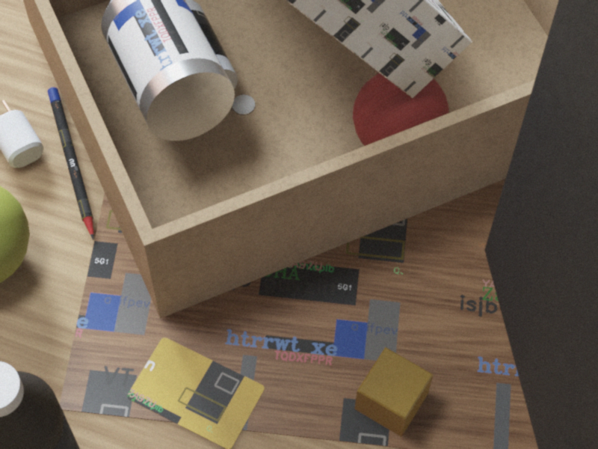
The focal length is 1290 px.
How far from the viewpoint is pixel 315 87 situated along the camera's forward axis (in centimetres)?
105.7

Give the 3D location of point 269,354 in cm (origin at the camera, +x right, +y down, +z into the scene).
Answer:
(-2.2, 9.5, 95.1)

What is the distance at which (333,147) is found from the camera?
1031 millimetres

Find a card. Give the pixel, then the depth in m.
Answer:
(196, 393), 0.935 m

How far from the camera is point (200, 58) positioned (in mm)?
931

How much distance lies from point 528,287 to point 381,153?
194 millimetres

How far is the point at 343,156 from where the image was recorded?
0.891 metres

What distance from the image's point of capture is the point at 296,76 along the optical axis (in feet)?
3.485

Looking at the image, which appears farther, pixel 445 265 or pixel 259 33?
pixel 259 33

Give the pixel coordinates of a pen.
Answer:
(71, 159)

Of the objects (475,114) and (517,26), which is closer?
(475,114)

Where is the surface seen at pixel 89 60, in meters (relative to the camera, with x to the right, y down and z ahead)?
(-0.173, -0.135, 1.068)

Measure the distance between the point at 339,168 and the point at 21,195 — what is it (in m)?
0.277

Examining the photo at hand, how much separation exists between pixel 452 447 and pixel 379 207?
0.184 metres

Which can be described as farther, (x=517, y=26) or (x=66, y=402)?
(x=517, y=26)

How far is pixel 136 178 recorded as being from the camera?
1016 mm

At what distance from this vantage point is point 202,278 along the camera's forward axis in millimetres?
938

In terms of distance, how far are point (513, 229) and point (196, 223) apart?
0.737ft

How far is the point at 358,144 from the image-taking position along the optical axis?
3.386 feet
